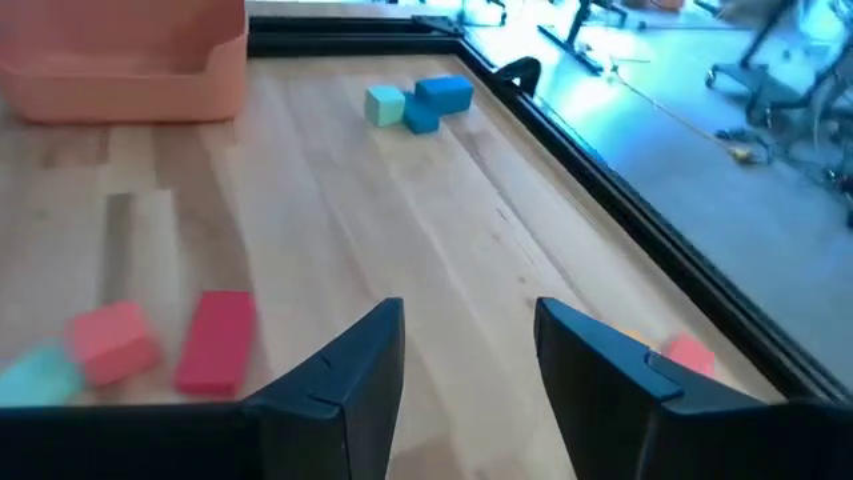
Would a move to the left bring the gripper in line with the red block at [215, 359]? yes
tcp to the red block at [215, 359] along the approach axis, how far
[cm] 10.2 centimeters
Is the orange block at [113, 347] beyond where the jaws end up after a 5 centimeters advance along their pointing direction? yes
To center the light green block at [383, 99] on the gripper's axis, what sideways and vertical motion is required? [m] left 0.063 meters / up 0.037 meters
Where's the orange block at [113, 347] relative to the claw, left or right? left
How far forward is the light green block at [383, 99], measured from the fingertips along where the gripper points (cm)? 36.1 centimeters
